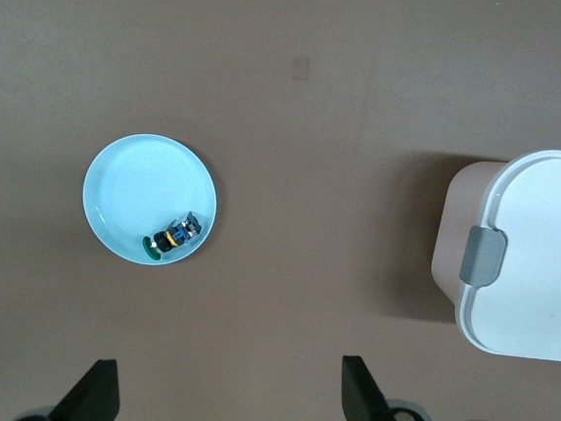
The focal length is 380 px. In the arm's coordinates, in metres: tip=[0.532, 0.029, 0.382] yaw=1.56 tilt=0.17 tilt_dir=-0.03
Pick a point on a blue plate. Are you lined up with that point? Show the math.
Blue plate: pixel (146, 180)
Where the gripper would land: (249, 195)
Error right in the image ≈ -0.146 m
Error up in the image ≈ 0.024 m
Image right, in the arm's axes = (cos(yaw), sin(yaw)) = (cos(1.56), sin(1.56)) = (0.011, 1.000)
Image up, in the arm's axes = (-sin(yaw), cos(yaw)) = (-1.000, 0.011)
Move = error right × image right + error up × image up = -0.146 × (0.011, 1.000) + 0.024 × (-1.000, 0.011) = (-0.026, -0.146) m
Goal = tip + move = (0.532, 0.029) + (-0.026, -0.146) = (0.506, -0.117) m
Length of the move = √((-0.026)² + (-0.146)²) = 0.148 m
Lined up (within 0.02 m)? 0.148 ≥ 0.02, so no
